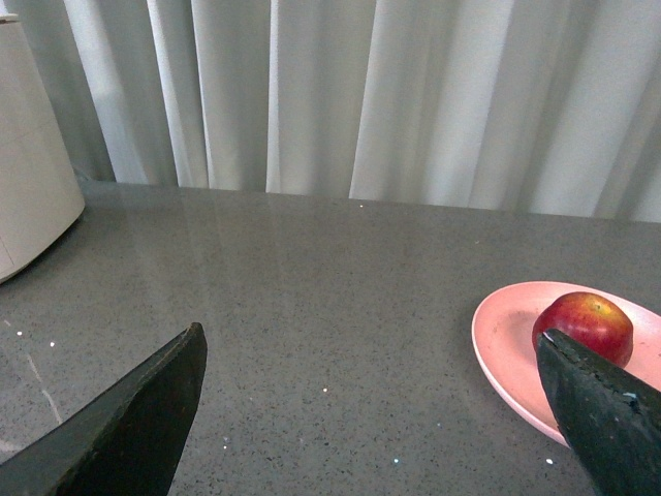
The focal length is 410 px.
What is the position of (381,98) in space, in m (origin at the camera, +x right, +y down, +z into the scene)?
(0.079, -0.238, 0.630)

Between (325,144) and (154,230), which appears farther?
(325,144)

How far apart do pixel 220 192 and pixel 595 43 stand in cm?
63.8

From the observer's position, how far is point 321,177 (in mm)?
745

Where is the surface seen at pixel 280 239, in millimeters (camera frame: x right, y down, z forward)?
(-75, -23, 627)

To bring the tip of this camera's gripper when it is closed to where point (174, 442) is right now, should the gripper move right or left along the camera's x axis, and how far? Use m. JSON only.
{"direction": "left", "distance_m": 0.041}

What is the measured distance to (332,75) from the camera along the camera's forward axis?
0.648m

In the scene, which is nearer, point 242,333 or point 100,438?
point 100,438

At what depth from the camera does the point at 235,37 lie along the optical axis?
0.627m

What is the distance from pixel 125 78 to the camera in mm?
677

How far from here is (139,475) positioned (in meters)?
0.074

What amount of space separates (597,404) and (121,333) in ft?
1.537

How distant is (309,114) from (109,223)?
0.371 meters

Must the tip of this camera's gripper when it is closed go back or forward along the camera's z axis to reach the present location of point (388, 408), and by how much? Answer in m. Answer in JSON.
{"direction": "forward", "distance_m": 0.264}

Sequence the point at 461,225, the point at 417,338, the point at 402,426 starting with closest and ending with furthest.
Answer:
the point at 402,426 → the point at 417,338 → the point at 461,225

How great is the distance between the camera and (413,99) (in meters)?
0.644

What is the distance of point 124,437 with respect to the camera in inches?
2.68

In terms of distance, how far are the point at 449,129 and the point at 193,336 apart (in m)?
0.645

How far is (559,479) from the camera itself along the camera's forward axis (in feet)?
1.020

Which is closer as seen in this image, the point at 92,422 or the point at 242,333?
the point at 92,422

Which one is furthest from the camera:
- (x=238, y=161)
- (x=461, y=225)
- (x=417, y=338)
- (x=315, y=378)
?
(x=238, y=161)

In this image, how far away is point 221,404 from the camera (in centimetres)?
36.9

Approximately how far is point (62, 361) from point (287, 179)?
1.472 ft

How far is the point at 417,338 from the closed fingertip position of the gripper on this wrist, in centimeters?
35.6

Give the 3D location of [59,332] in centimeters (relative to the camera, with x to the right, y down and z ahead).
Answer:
(-29.8, 8.6, 45.0)

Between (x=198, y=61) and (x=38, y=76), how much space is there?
215 millimetres

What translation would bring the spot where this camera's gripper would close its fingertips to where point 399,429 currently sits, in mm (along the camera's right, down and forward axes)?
(50, 127, 246)
